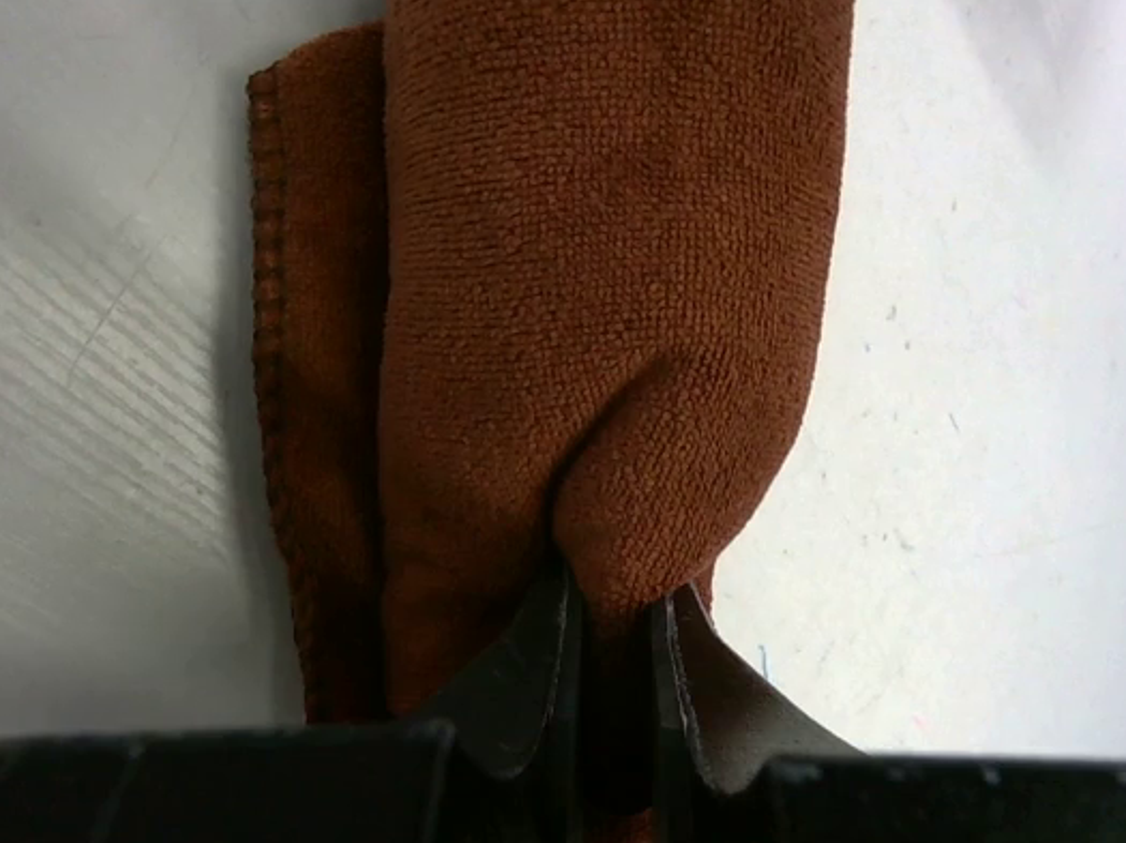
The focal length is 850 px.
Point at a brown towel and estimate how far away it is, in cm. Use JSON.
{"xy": [612, 138], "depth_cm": 12.3}
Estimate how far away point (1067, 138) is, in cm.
39.9
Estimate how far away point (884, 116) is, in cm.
28.0
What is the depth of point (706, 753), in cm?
7.2
